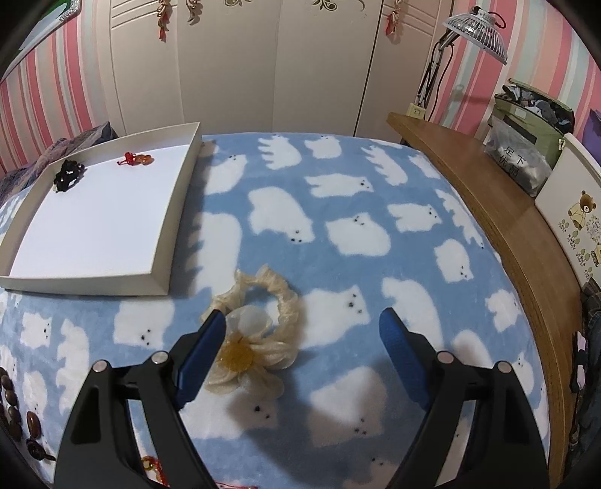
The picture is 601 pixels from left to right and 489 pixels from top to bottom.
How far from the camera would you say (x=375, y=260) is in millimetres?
194

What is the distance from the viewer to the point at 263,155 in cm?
27.2

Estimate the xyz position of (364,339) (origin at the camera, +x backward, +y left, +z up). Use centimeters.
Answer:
(-15.3, -4.6, -6.7)

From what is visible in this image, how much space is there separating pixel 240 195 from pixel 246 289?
106mm

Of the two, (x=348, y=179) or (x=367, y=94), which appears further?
(x=367, y=94)

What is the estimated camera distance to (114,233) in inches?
7.13

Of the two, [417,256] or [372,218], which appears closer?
[417,256]

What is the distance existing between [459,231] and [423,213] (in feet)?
0.180

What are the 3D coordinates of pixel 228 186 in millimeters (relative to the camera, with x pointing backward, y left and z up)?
(-233, 78, 65)

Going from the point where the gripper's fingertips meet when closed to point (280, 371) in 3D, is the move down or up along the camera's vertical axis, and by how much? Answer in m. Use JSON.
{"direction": "down", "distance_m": 0.045}

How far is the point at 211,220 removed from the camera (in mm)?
204

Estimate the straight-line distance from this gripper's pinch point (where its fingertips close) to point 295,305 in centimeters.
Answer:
2.4

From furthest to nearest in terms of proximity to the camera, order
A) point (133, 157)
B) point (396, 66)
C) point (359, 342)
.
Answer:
point (396, 66) > point (133, 157) > point (359, 342)

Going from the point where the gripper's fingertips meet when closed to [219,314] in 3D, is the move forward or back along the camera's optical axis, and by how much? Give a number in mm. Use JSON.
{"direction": "back", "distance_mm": 27}

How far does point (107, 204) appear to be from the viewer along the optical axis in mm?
202

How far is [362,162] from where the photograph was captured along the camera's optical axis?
0.941ft

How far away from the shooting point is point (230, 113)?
853mm

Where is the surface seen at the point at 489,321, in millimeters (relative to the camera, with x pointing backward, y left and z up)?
(-165, -189, -74)

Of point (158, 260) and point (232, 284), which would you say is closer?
point (158, 260)

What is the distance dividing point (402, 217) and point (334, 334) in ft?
0.490

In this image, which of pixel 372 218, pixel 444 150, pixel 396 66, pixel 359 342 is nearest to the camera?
pixel 359 342

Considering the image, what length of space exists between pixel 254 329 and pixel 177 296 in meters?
0.076

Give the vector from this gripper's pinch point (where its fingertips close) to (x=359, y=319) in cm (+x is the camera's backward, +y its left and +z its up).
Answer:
(-3.2, -4.2, -1.7)

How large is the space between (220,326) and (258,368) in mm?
42

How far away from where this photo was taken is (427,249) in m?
0.209

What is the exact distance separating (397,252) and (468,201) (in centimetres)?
23.2

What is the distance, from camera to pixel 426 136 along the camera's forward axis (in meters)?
0.423
